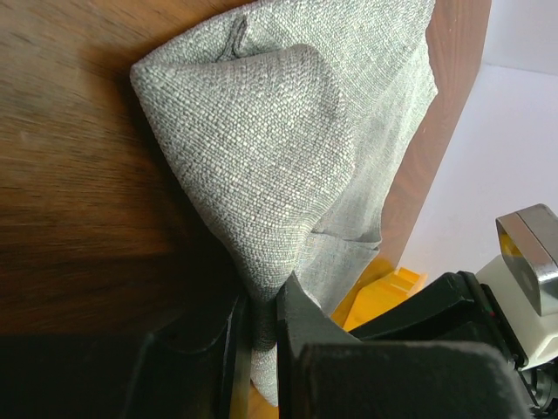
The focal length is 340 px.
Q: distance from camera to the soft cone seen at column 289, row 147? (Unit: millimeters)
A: 92
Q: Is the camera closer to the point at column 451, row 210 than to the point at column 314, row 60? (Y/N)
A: N
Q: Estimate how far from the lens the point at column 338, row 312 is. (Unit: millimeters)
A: 385
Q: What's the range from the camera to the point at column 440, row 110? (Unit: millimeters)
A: 447
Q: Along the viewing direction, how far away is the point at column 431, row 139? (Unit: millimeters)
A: 473
